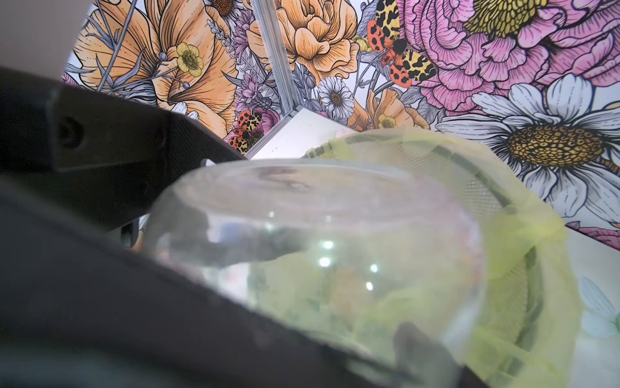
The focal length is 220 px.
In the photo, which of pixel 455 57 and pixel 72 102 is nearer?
pixel 72 102

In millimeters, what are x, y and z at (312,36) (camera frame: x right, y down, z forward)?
(18, -367, 512)

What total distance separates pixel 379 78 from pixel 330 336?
49.1cm

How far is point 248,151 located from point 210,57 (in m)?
0.242

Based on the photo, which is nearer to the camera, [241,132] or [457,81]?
[457,81]

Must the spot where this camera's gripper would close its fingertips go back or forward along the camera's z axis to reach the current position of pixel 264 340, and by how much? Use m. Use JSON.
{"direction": "back", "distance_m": 0.060}

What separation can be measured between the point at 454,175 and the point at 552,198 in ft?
1.156

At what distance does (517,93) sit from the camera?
32.9 centimetres

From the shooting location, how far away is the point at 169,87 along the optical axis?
0.467m

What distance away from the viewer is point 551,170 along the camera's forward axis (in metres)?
0.363

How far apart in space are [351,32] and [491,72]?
10.25 inches

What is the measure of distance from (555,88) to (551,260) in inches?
11.58

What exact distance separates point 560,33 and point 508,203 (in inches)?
10.32

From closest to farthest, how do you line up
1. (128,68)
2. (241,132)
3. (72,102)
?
(72,102), (128,68), (241,132)

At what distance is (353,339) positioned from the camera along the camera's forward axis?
0.351 ft

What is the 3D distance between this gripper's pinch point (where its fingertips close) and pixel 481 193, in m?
0.191

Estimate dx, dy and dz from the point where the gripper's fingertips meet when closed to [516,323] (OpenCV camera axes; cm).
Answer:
(14.2, 2.5, 5.0)

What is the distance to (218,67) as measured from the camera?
521 mm

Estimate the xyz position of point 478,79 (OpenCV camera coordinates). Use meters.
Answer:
(0.282, -0.187, 0.352)

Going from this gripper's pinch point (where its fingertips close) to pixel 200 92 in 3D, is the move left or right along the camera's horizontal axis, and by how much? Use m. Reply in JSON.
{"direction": "left", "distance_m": 0.248}

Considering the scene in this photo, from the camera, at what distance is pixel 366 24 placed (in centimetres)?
41.3

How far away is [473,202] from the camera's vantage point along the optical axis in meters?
0.196

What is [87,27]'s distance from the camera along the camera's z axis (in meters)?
0.353

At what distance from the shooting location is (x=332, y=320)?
0.144 metres

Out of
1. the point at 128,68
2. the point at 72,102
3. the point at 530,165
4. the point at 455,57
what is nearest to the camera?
the point at 72,102

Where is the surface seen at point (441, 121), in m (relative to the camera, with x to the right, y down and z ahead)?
(0.278, -0.153, 0.439)

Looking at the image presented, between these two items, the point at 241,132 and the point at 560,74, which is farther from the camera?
the point at 241,132
